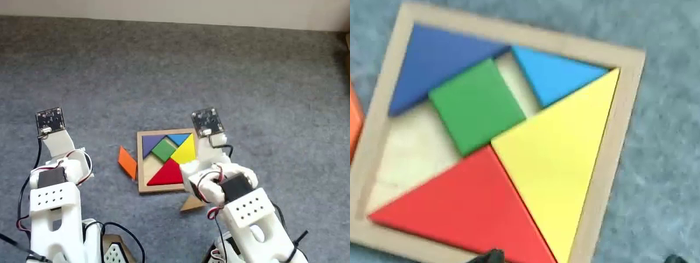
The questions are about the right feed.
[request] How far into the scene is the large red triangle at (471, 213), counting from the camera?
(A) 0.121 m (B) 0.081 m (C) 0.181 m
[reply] C
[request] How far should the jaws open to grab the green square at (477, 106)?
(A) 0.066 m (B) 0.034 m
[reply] B
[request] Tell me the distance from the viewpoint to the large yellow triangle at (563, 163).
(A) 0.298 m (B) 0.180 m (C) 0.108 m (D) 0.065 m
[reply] B
